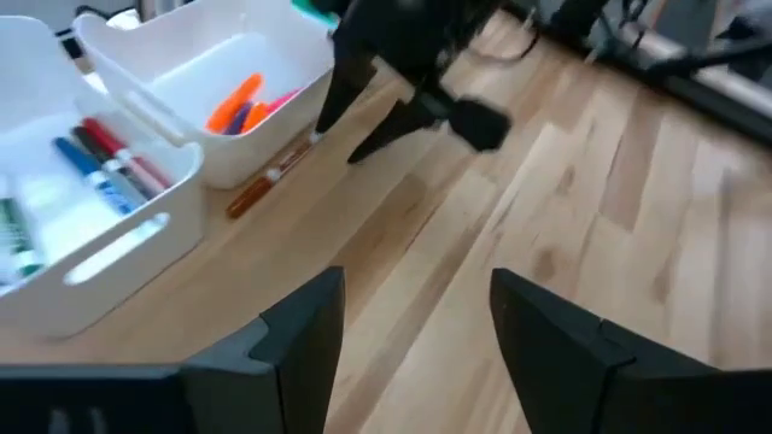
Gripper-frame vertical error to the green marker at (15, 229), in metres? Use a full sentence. The TCP, moving up or down in the gripper's own frame to center on the green marker at (15, 229), needs to go 0.042 m down.
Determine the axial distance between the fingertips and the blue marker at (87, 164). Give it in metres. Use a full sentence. The fingertips would draw level with the blue marker at (87, 164) after a forward move of 0.203 m.
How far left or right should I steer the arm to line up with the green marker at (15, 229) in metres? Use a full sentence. The left-right offset of the green marker at (15, 229) with respect to the end effector is 0.268 m left.
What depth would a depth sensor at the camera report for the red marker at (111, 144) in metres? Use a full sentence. The red marker at (111, 144) is at a depth of 0.313 m.
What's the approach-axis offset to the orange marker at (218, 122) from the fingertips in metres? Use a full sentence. Looking down the gripper's axis, the fingertips are behind the orange marker at (218, 122) by 0.267 m.
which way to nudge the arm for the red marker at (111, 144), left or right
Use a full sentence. Relative to the end effector, the red marker at (111, 144) falls on the left.
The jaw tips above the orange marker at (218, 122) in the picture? No.
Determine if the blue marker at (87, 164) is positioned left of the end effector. Yes.
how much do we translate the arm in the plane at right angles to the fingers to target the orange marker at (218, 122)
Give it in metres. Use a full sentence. The sideways and vertical offset from the gripper's axis to the orange marker at (218, 122) is 0.166 m left and 0.018 m up.
